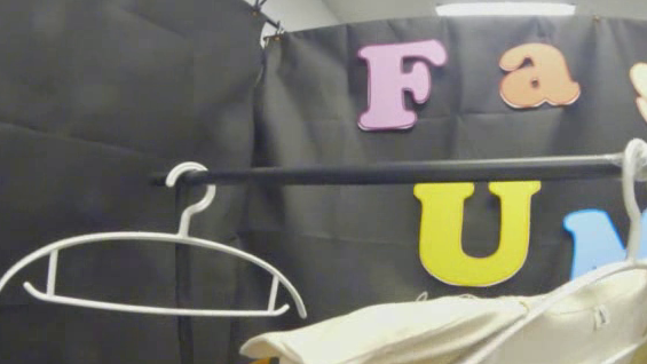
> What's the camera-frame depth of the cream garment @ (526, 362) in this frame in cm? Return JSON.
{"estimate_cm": 17.2}
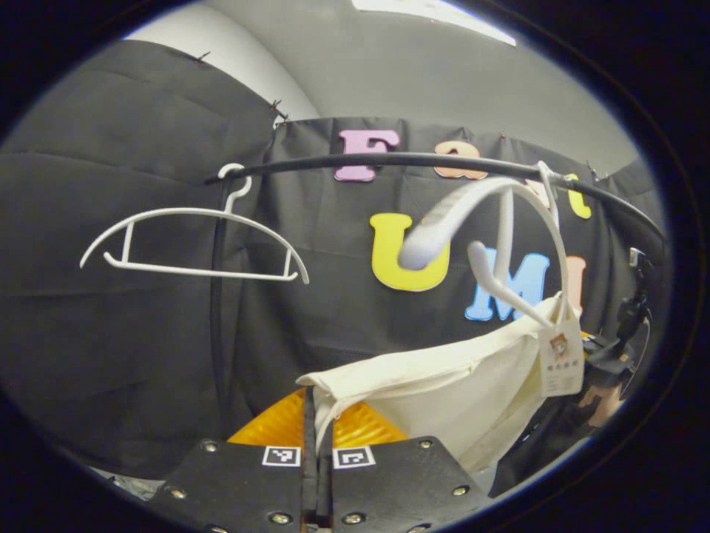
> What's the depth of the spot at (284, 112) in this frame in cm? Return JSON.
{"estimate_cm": 111.1}
